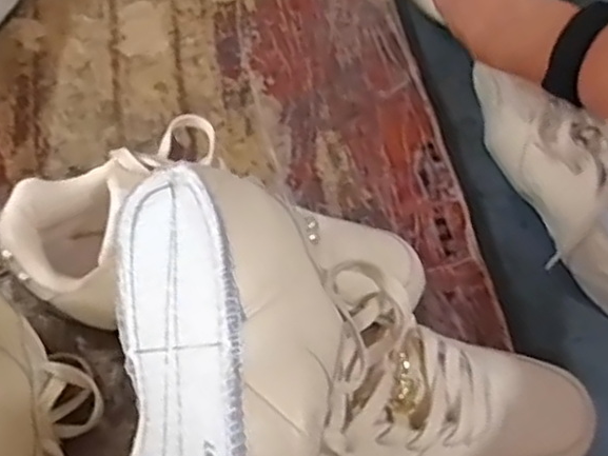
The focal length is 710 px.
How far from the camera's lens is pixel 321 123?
54.5 centimetres

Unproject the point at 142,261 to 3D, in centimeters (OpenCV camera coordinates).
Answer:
(-6.7, 1.4, 30.4)

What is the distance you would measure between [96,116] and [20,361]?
21.7 cm

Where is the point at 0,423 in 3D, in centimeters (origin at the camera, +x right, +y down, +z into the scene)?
(-14.9, 9.6, 36.2)

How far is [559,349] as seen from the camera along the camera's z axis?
0.516 m

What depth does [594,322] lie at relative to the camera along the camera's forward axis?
0.519m

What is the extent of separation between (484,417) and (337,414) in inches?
3.40

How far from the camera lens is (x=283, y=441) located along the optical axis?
0.909ft

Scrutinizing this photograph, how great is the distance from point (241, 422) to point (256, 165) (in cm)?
28.5

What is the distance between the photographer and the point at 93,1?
0.602 meters

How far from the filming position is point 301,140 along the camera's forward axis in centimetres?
53.6

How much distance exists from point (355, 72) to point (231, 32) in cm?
11.1

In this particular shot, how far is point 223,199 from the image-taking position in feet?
0.948

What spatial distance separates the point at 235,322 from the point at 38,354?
0.630 feet

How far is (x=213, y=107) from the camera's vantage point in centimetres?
54.9

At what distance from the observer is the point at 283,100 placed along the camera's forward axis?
21.79 inches

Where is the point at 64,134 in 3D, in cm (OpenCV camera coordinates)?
(-17.7, -7.1, 53.6)
